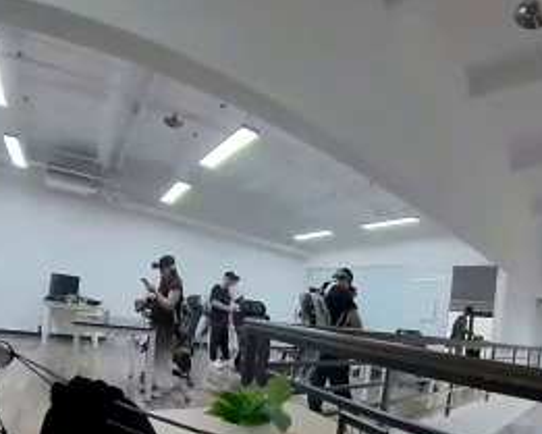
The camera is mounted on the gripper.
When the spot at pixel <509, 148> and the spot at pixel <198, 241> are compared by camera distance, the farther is the spot at pixel <198, 241>.
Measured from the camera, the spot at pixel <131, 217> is 597 cm away.
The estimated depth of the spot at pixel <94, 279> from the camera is 542 cm.
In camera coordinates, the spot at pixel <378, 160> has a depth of 225 cm.
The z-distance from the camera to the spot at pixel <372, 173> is 237 cm.
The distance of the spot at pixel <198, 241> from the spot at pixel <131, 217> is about 132 cm.
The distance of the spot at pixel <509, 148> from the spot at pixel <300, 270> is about 397 cm.
